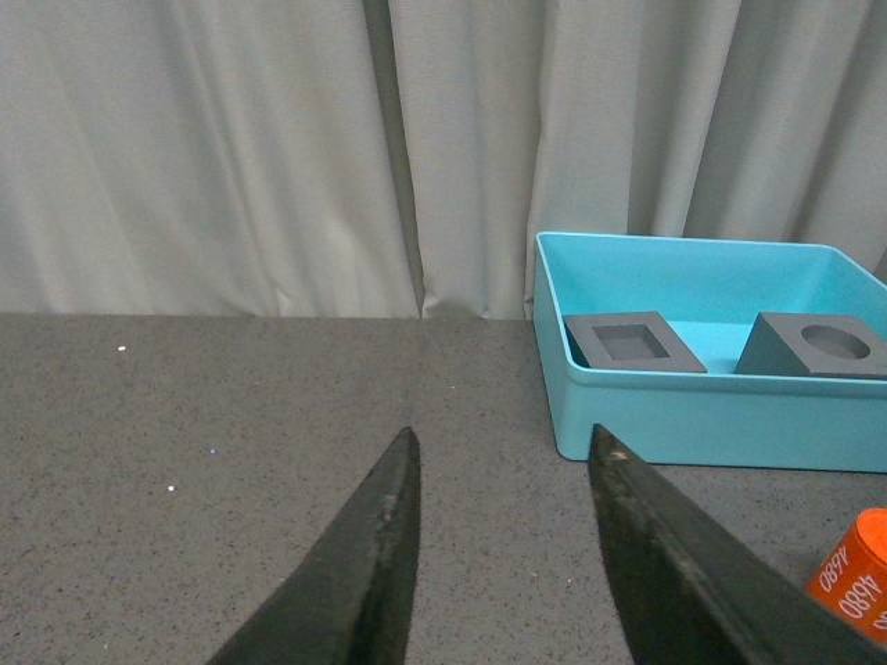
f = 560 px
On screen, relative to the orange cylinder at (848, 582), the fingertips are higher.
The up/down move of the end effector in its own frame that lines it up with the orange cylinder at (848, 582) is 214 mm down.
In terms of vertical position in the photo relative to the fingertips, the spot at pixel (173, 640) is further down.
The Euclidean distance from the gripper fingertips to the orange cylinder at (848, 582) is 335 mm.
